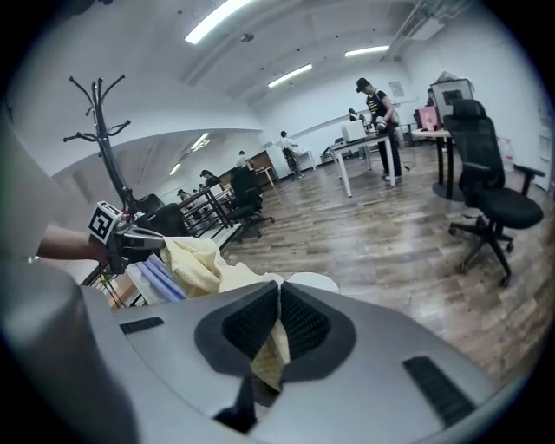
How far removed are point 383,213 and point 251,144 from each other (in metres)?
5.174

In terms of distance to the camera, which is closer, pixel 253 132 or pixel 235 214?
pixel 235 214

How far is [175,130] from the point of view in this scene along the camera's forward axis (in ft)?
5.250

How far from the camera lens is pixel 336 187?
7.587ft

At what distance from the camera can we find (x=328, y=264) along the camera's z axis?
1.030 metres

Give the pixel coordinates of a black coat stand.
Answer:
(102, 140)

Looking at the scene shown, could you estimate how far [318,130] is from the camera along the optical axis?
388.7 cm

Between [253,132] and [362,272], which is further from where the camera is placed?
[253,132]

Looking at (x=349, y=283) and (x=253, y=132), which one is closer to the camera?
(x=349, y=283)

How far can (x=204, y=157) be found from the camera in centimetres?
556.7

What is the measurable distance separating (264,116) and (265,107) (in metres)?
0.352

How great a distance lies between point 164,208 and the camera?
2.968ft

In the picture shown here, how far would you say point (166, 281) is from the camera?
16.52 inches

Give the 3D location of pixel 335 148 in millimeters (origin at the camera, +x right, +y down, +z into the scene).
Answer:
(754, -948, 1550)

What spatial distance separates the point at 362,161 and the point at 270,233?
10.895ft

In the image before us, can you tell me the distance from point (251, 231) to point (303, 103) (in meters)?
4.442

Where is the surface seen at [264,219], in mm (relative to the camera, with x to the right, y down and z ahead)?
(-245, 5, 2164)

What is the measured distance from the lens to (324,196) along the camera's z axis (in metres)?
2.226
